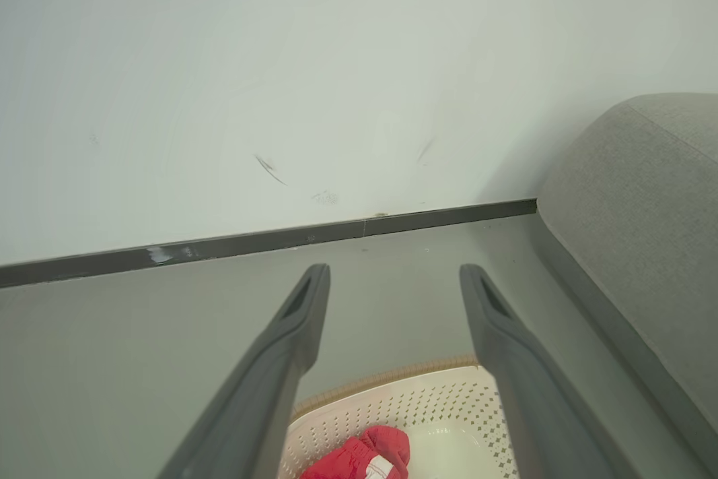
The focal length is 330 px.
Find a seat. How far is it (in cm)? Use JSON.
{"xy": [697, 215], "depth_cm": 36.7}
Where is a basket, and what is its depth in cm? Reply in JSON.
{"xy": [435, 399], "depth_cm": 37.5}
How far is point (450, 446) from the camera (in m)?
0.408
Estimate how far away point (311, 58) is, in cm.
40.2
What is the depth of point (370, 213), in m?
0.631
